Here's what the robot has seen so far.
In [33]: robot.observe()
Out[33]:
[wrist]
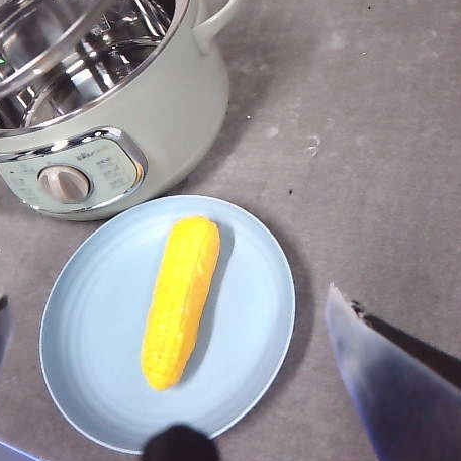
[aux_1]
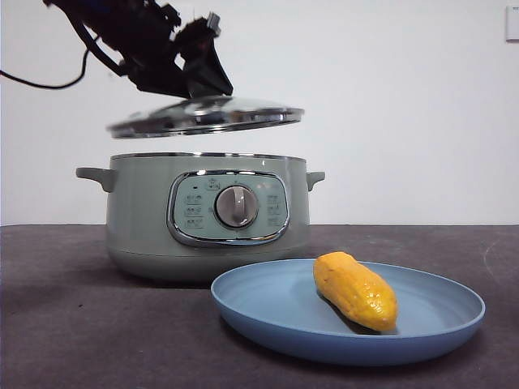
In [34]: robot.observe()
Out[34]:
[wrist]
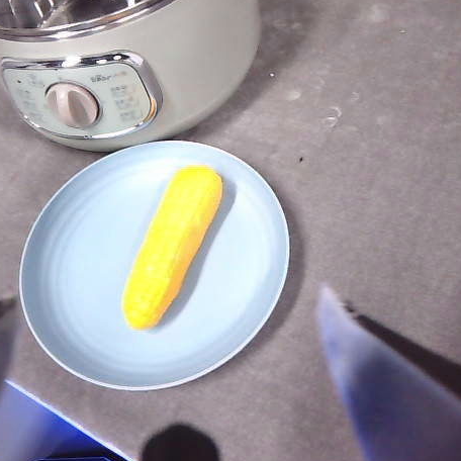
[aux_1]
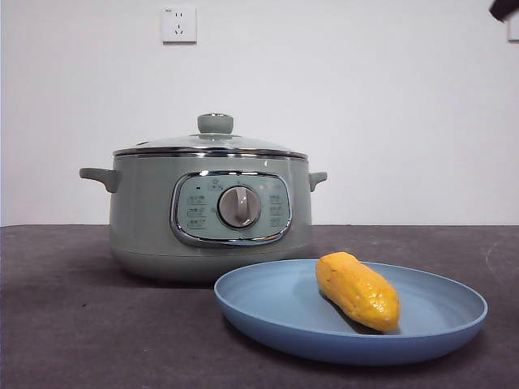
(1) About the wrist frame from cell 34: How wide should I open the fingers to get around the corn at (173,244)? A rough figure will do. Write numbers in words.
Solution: four centimetres
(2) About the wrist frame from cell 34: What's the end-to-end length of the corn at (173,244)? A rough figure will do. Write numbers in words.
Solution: thirteen centimetres
